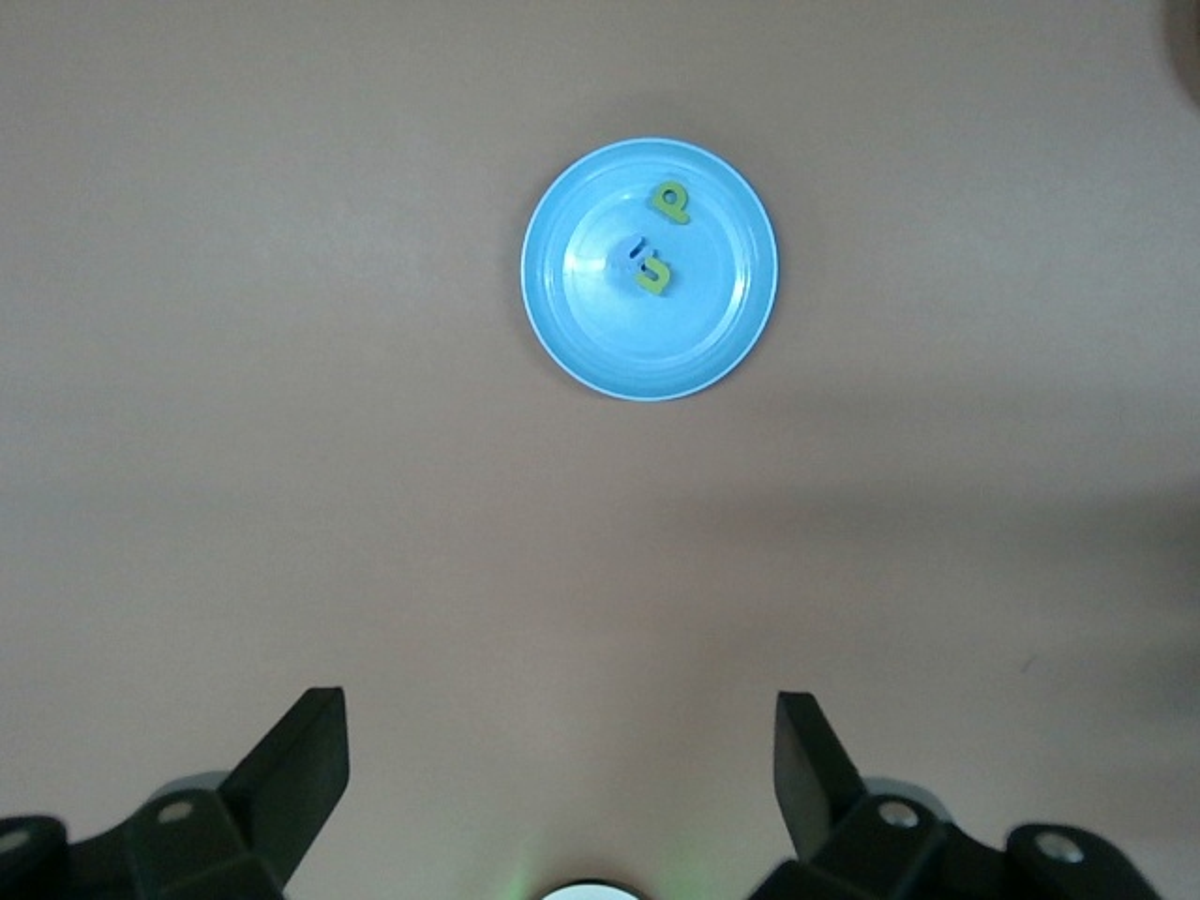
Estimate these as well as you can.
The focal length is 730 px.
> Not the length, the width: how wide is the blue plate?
7.9 inches
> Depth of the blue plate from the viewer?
23.4 inches
